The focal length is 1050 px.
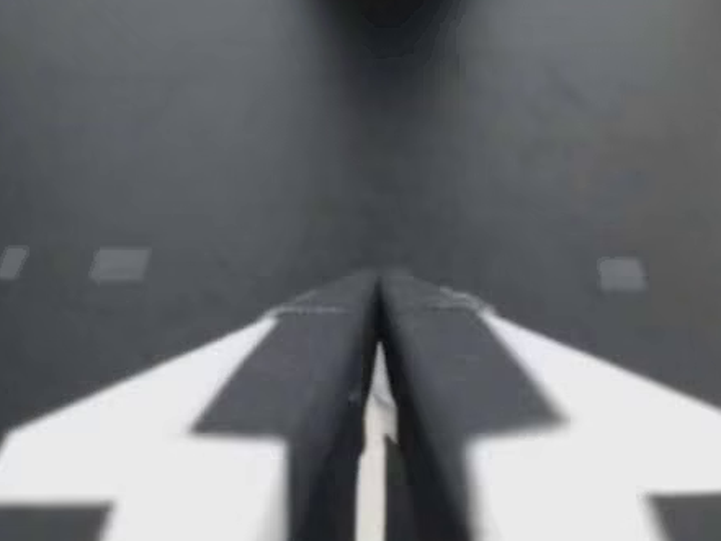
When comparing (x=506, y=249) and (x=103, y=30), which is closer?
(x=506, y=249)

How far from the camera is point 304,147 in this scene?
0.504 metres

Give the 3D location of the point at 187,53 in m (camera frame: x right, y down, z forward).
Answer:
(-0.093, -0.117, 0.562)

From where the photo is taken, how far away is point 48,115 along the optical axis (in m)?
0.525

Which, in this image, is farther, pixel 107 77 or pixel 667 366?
pixel 107 77

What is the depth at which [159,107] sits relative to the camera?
52.8 centimetres

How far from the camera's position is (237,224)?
0.467 metres

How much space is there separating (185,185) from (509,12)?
22.2 cm

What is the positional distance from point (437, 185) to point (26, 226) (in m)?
0.186

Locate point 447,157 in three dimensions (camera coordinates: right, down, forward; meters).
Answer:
(0.041, -0.054, 0.498)

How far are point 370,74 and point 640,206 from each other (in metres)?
0.161

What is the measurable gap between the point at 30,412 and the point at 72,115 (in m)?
0.184

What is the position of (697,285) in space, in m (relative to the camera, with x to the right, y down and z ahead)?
(0.143, 0.006, 0.438)

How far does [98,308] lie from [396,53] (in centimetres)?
22.3

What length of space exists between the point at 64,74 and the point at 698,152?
325 mm

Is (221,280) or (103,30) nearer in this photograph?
(221,280)

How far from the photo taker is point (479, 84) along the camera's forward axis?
53.9cm

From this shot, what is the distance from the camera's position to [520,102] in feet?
1.733

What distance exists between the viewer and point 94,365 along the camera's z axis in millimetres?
413

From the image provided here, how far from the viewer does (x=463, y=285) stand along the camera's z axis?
44.0 cm

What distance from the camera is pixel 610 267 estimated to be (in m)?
0.446
